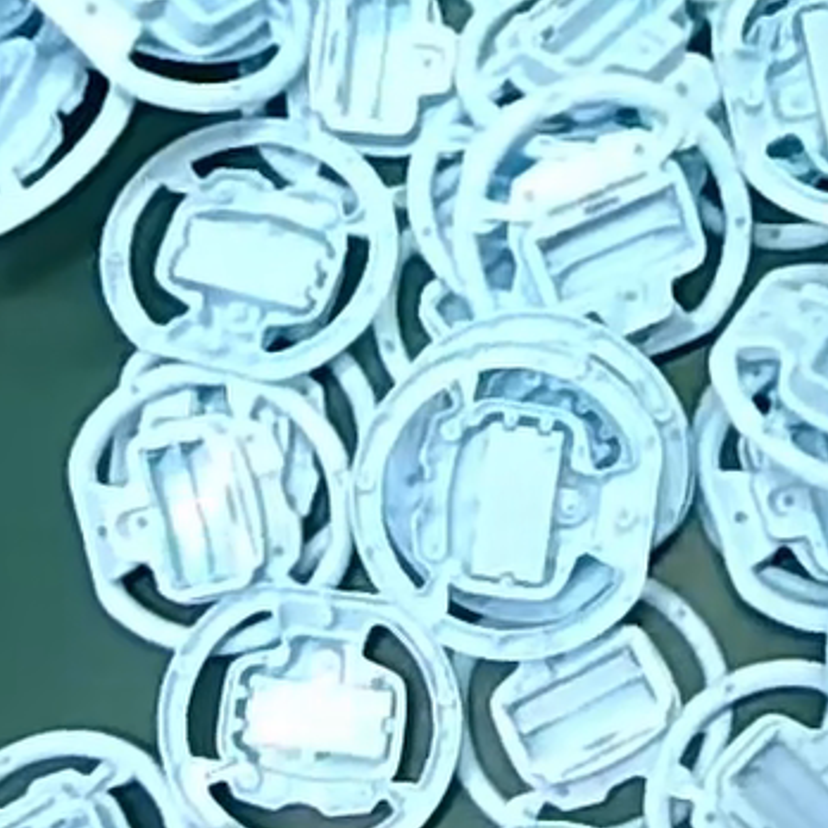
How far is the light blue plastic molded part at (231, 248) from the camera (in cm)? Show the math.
Edge pixels: (100, 248), (397, 248)
True span ≈ 10.9 cm
Span in the image = 397 − 100 = 297 px
Focal length ≈ 1500 px
Distance = focal length × true span / span in the image = 1500 × 10.9 / 297 = 55.1 cm
